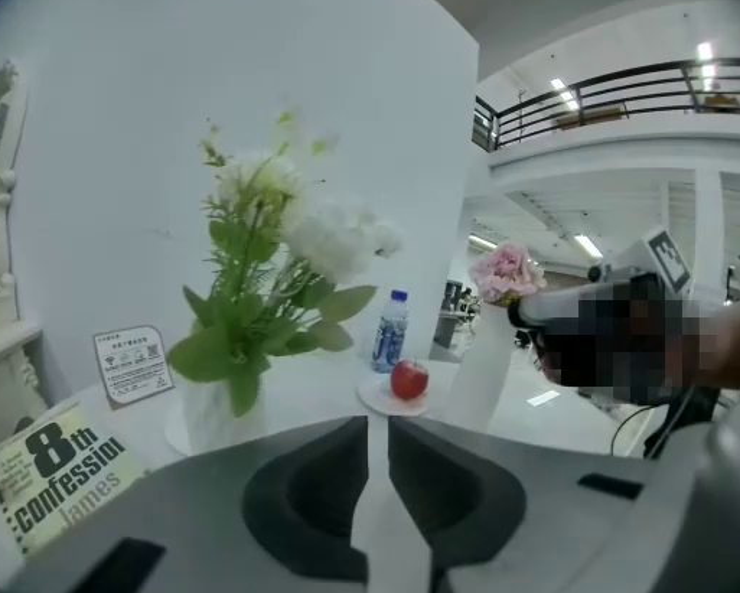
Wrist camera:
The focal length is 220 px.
Quick one: depth of point (189, 321) in cm?
42.7
Give a pixel on a smooth white vase, and its distance along the optical axis in cm.
(205, 422), 12.1 cm
